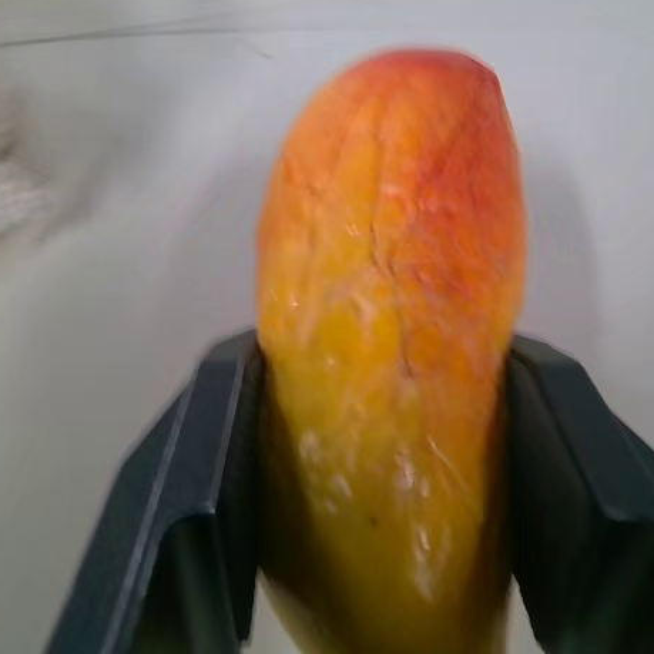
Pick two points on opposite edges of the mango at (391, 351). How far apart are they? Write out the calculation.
Real span ≈ 3.1 cm
Endpoints: (264, 351), (505, 351)
Apparent span = 505 - 264 = 241 px
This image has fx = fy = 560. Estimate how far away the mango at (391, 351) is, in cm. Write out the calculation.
Distance from the camera = focal length * real span / apparent span = 560 * 3.1 / 241 = 7.2 cm
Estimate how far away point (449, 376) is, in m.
0.07
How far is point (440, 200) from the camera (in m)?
0.07
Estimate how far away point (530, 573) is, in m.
0.07
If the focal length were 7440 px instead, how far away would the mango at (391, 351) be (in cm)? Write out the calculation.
Distance from the camera = focal length * real span / apparent span = 7440 * 3.1 / 241 = 95.7 cm
